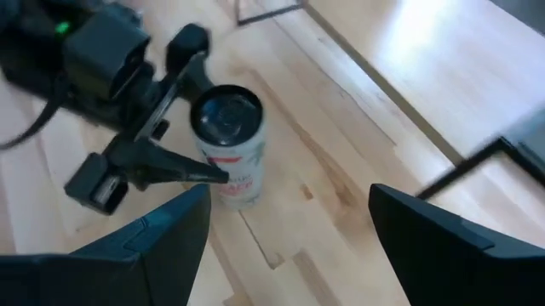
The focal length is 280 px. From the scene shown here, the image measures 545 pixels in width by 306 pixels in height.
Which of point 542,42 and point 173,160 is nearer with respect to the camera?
point 173,160

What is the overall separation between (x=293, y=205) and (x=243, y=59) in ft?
0.84

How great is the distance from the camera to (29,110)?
0.38m

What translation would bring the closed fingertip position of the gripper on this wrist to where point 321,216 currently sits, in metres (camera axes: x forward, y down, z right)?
(0.222, 0.056, 0.050)

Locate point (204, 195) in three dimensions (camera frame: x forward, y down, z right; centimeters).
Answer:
(9.5, 1.4, -2.3)

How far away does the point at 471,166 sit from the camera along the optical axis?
8.04 inches

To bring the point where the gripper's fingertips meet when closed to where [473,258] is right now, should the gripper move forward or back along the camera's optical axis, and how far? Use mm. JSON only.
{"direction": "back", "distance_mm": 49}

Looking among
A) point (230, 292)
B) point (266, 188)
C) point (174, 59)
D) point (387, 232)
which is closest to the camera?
point (387, 232)

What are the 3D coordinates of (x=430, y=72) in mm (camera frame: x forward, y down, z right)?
(252, -75, 146)

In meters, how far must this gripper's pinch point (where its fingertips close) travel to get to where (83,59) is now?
0.16

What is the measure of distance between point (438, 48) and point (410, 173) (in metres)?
0.16

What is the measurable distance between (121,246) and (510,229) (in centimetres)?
42.8

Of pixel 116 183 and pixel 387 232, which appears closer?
pixel 387 232

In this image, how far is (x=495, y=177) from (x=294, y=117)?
0.28 metres

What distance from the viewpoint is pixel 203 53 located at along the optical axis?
262 mm

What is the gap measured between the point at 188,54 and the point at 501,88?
0.930 feet

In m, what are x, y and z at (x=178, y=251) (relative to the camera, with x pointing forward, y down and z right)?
(0.075, 0.027, -0.025)

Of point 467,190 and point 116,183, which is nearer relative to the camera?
point 116,183

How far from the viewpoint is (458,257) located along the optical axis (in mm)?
64

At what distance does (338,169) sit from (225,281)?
0.19 metres

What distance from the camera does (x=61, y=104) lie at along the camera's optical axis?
0.744 ft

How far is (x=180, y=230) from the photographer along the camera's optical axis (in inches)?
3.02

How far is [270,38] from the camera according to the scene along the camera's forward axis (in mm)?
480

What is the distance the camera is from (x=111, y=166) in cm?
20.3

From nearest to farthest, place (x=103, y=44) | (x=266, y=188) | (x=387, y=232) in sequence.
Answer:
(x=387, y=232), (x=103, y=44), (x=266, y=188)

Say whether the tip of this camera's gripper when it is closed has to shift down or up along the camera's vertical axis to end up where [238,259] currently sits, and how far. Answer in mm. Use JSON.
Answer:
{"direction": "down", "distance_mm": 98}

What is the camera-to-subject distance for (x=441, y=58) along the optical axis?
26.2cm
